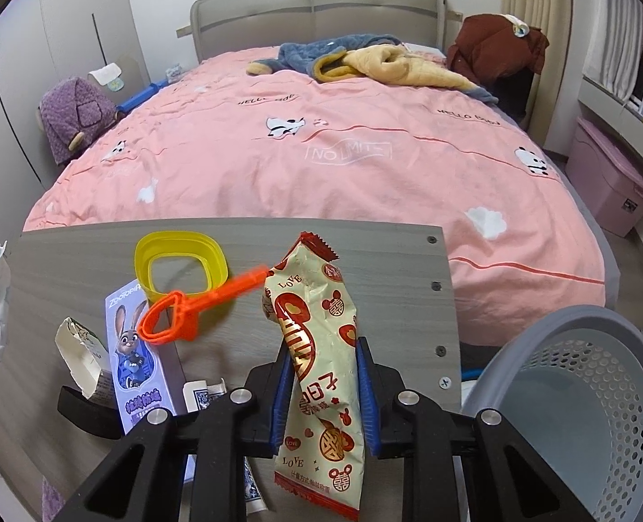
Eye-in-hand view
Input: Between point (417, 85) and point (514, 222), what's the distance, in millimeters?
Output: Roughly 676 mm.
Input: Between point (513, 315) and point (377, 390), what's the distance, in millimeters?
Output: Roughly 336 mm.
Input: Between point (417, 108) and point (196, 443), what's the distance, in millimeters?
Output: Roughly 682 mm.
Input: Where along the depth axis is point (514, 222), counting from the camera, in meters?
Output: Roughly 0.333 m.
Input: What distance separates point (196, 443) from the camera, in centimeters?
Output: Roughly 5.9 cm.
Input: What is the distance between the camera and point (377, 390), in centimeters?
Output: Roughly 7.9 cm.
